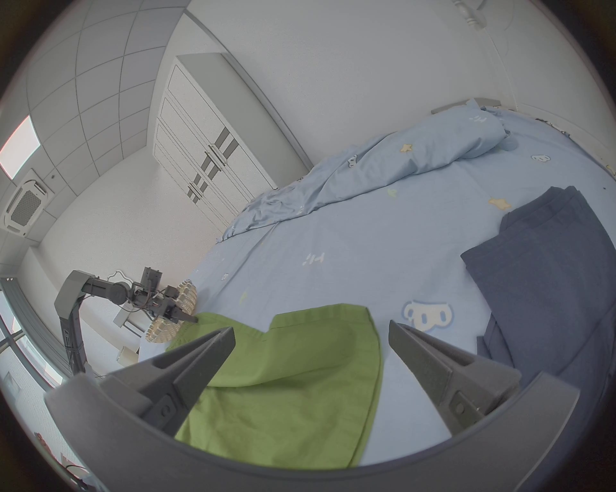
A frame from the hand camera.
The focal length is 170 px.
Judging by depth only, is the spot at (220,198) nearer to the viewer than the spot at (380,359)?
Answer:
nope
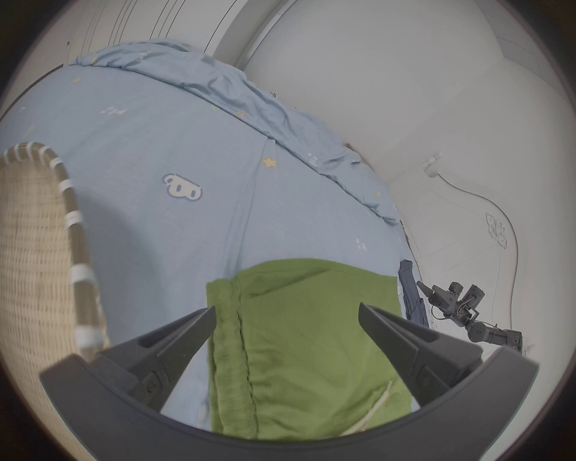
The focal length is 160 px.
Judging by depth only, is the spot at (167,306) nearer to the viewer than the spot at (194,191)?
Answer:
yep
